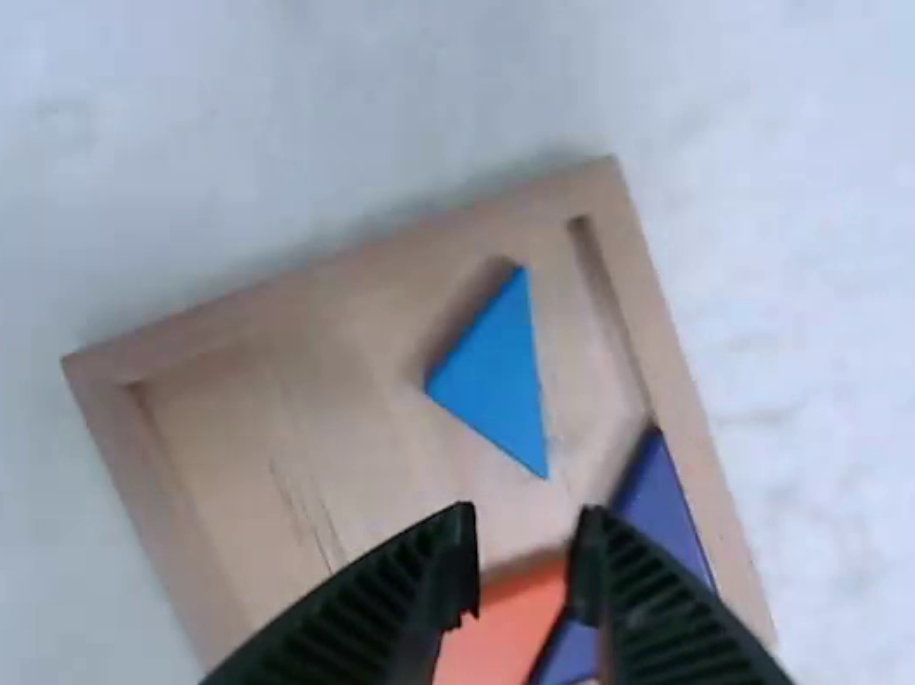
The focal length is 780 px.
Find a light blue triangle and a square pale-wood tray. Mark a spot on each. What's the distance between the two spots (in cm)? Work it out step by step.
Light blue triangle: pixel (499, 374), depth ≈ 16.2 cm
Square pale-wood tray: pixel (104, 426), depth ≈ 15.5 cm
Offset across the image ≈ 7.9 cm
Depth offset = 16.2 − 15.5 = 0.7 cm
Distance = √(offset across the image² + depth offset²) = √(7.9² + 0.7²) = 7.9 cm
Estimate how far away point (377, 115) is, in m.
0.16
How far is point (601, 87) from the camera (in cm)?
16.2
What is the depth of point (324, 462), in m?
0.17
